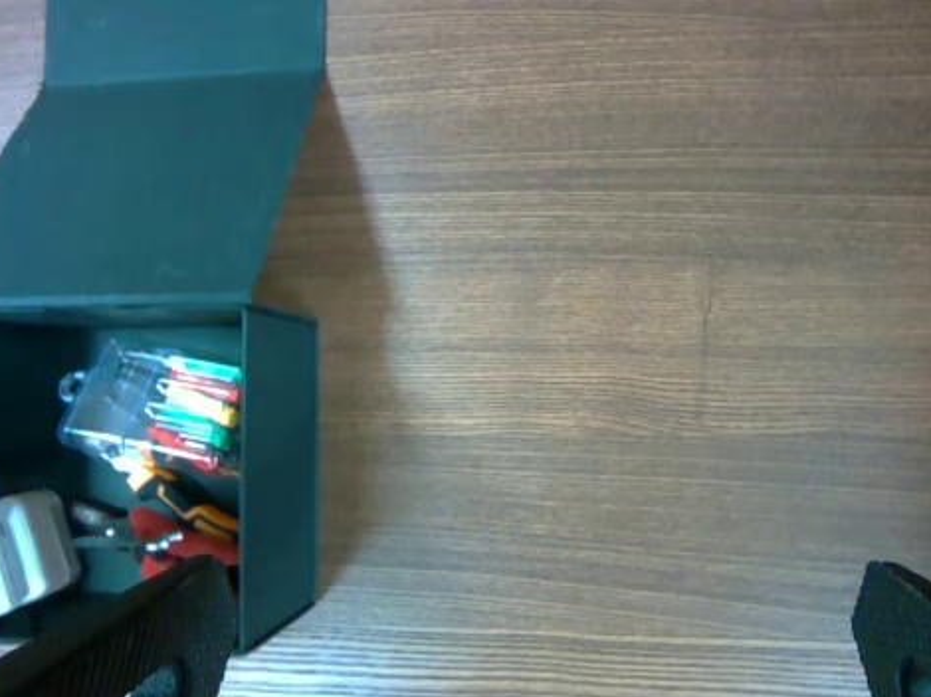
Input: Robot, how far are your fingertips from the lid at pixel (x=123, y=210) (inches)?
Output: 15.2 in
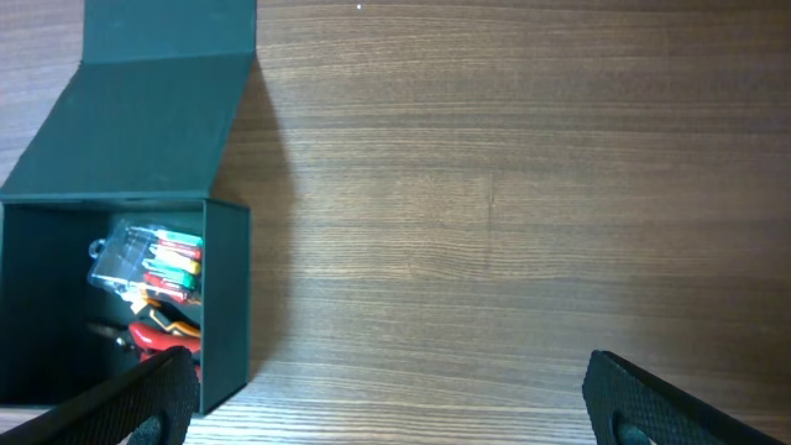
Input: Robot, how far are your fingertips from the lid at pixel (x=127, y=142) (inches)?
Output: 15.1 in
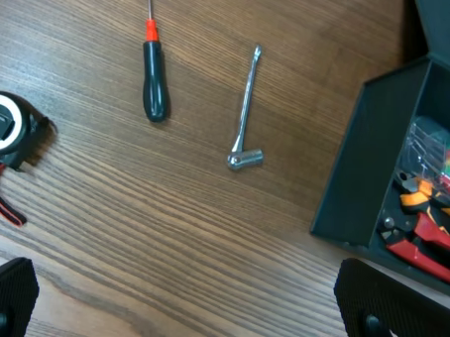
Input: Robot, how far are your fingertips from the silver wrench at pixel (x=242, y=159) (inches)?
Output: 8.9 in
